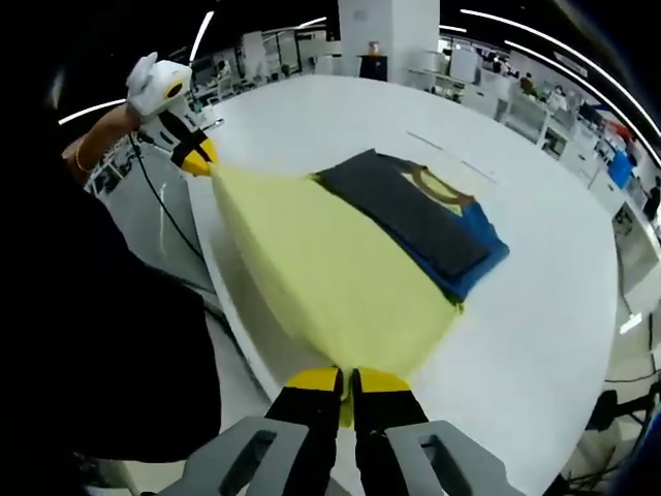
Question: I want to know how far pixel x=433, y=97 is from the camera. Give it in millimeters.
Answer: roughly 768 millimeters

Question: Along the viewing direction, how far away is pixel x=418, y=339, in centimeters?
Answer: roughly 21.5 centimeters

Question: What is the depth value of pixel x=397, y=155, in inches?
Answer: roughly 16.8 inches

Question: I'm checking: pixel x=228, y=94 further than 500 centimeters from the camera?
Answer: no

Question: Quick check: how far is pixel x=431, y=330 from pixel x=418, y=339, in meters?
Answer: roughly 0.019 meters

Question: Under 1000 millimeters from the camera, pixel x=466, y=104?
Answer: no

